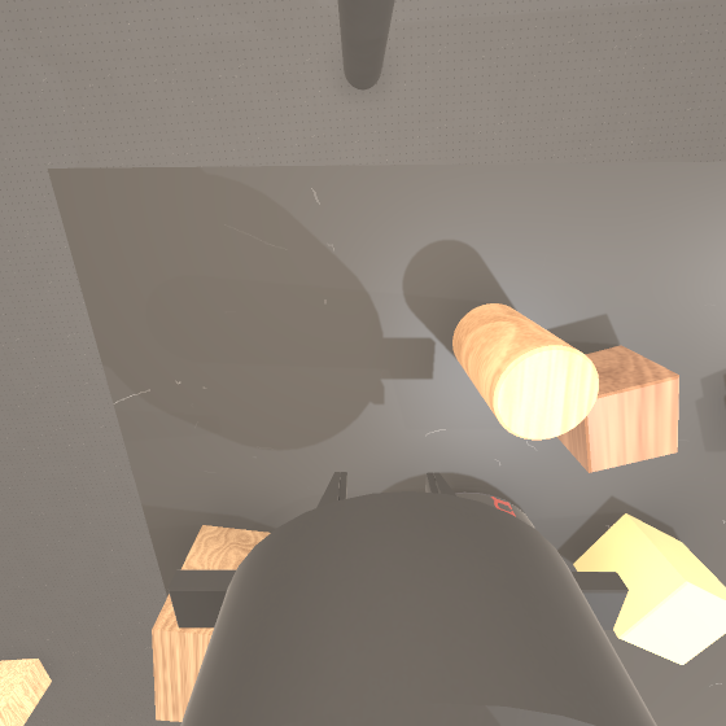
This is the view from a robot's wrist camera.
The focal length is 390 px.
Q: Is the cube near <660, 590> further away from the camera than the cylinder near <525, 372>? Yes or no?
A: yes
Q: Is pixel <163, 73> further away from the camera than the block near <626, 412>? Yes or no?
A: yes
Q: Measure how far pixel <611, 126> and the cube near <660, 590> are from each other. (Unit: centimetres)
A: 115
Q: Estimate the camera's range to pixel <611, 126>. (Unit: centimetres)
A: 96
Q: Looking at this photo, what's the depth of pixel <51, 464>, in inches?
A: 51
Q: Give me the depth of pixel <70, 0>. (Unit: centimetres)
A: 85
